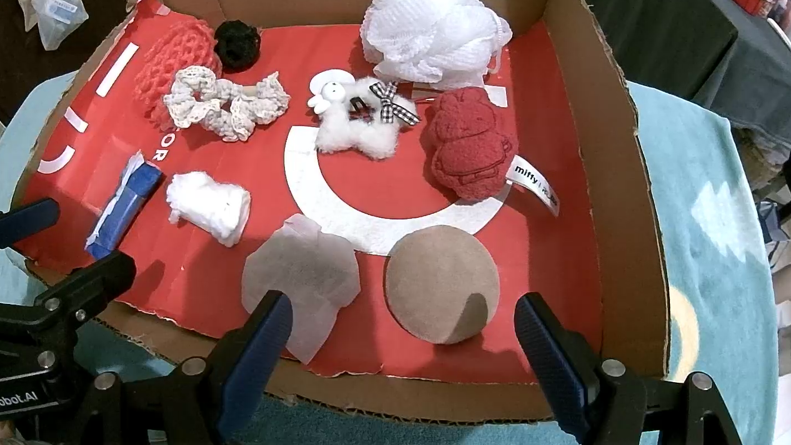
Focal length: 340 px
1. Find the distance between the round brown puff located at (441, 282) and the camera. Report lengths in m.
roughly 0.146 metres
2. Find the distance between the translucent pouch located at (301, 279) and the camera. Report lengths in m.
roughly 0.145 metres
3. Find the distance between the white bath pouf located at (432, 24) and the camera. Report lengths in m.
roughly 0.175 metres
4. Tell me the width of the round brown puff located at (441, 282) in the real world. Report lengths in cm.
roughly 5.3 centimetres
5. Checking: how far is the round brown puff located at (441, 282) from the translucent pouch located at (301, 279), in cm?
roughly 6.2 centimetres
